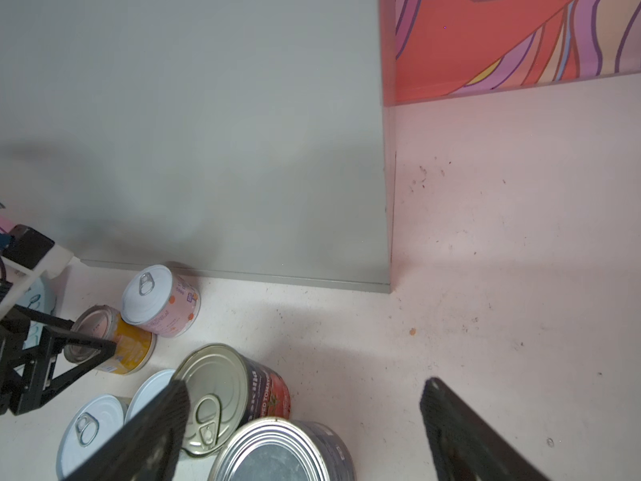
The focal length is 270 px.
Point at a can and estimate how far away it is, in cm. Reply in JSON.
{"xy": [161, 301], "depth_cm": 33.1}
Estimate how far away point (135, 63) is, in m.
0.144
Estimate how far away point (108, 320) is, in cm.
32.4
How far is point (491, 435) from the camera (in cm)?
6.8
